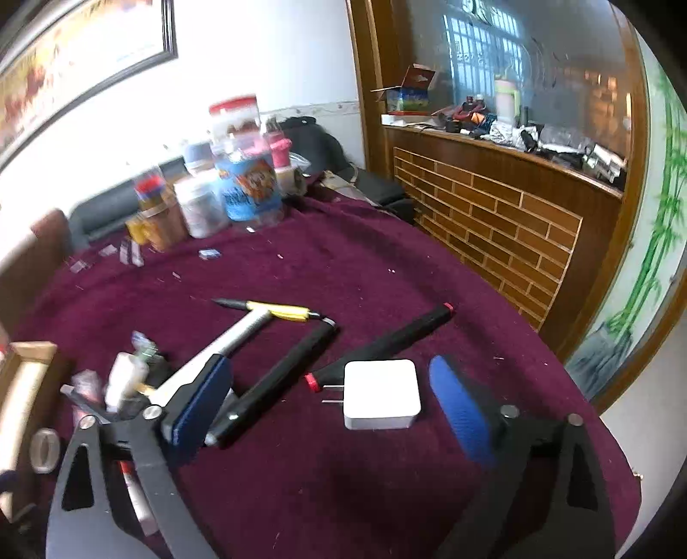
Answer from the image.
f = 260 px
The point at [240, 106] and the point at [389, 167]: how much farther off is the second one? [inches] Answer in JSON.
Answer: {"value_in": 37.8}
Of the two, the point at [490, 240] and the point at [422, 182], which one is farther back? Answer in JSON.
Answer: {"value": "point at [422, 182]"}
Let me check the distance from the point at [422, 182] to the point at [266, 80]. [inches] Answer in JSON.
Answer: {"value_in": 45.0}
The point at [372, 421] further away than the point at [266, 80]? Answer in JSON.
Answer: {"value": false}
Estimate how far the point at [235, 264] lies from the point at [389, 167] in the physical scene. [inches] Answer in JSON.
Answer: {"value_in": 46.8}
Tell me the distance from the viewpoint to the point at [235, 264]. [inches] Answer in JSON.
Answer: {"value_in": 13.7}
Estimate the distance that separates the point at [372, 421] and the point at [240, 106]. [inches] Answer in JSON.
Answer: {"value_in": 16.8}
